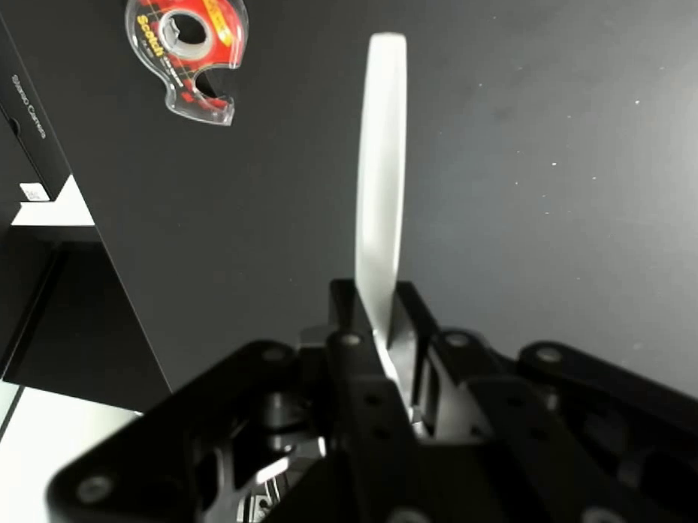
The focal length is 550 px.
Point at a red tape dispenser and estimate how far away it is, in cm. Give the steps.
Position in the image: (185, 15)
Edge pixels: (136, 54), (243, 54)
Size in the image = 243 − 136 = 107 px
Physical size ≈ 6.0 cm
Depth = focal length × physical size ÷ size in the image = 550 × 6.0 ÷ 107 = 30.8 cm
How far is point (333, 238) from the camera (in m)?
0.436
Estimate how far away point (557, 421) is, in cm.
9.3
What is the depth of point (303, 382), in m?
0.121
